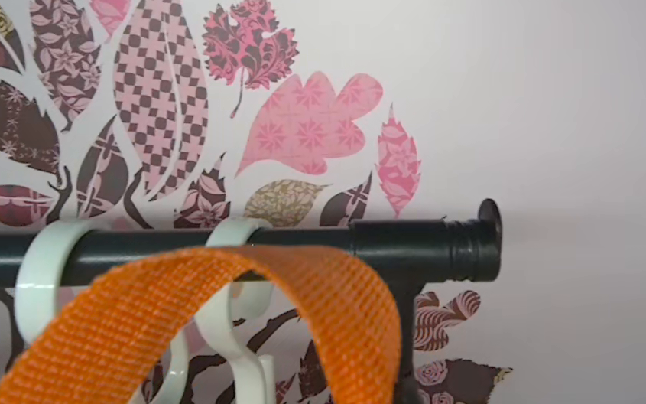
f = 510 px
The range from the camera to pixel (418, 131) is 48.1 cm.
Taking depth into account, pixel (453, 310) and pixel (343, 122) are 20.8 cm apart.
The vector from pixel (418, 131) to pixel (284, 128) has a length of 12.8 cm.
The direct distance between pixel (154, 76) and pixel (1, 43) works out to 13.9 cm.
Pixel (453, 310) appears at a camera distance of 52.2 cm.
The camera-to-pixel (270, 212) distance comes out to 51.8 cm.
